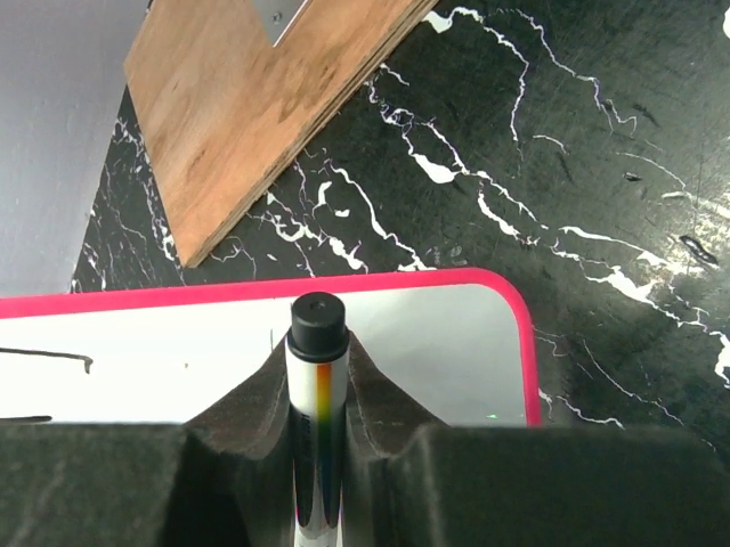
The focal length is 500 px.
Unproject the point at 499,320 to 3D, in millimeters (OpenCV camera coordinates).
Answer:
(49, 17, 186)

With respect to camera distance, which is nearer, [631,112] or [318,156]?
[631,112]

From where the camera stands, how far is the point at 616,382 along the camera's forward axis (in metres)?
0.195

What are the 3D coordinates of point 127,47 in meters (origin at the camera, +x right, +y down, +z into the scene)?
(-0.232, -0.221, 0.464)

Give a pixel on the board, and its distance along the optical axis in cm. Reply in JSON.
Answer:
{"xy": [184, 342], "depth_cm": 14.7}

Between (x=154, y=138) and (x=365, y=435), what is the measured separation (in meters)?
0.403

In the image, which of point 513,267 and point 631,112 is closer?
point 631,112

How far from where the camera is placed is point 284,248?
0.320 m

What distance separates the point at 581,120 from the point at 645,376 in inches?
3.98

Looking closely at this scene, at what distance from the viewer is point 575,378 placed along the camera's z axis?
0.672 ft

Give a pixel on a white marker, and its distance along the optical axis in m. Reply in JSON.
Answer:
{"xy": [317, 325], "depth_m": 0.091}

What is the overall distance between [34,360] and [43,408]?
14mm

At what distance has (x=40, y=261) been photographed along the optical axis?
1.815 feet

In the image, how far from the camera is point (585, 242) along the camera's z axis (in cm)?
20.2

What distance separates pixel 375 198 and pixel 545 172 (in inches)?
3.57

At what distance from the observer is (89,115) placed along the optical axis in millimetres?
483

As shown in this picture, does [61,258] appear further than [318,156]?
Yes

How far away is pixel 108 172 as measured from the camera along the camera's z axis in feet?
1.651

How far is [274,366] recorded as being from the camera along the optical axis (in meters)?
0.111
